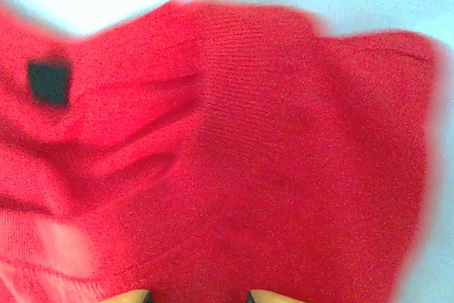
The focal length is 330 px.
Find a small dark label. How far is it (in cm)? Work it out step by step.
Pixel: (48, 80)
Endpoints: (48, 103), (49, 64)
Size in pixels = sqrt((49 - 48)^2 + (103 - 64)^2) = 39 px
Real size ≈ 1.4 cm
Depth = focal length * real size / size in pixels = 330 * 1.4 / 39 = 11.8 cm
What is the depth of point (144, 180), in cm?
10.4
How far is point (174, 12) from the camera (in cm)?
10.4
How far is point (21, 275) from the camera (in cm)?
11.6
